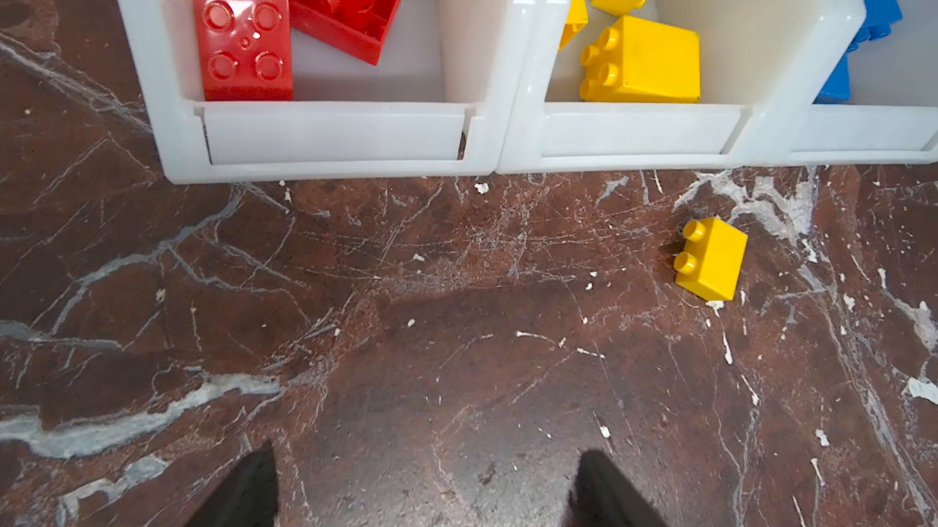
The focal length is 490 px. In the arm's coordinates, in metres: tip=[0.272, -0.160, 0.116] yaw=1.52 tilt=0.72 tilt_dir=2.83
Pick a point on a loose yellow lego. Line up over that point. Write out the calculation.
Loose yellow lego: pixel (711, 259)
Spot straight below the gripper: (360, 398)
Gap right in the image ≈ 0.158 m
Gap up in the image ≈ 0.052 m
Image right, in the arm's axes = (cos(yaw), sin(yaw)) = (cos(1.52), sin(1.52)) = (0.051, 0.999)
Image up, in the arm's axes = (-sin(yaw), cos(yaw)) = (-0.999, 0.051)
Move = gap right * image right + gap up * image up = 0.158 * (0.051, 0.999) + 0.052 * (-0.999, 0.051) = (-0.044, 0.160) m
Goal = tip + move = (0.272, -0.160) + (-0.044, 0.160) = (0.228, 0.000) m
Distance to move = sqrt((-0.044)^2 + 0.160^2) = 0.166 m
Lined up to begin with (within 0.02 m)? 0.166 >= 0.02, so no
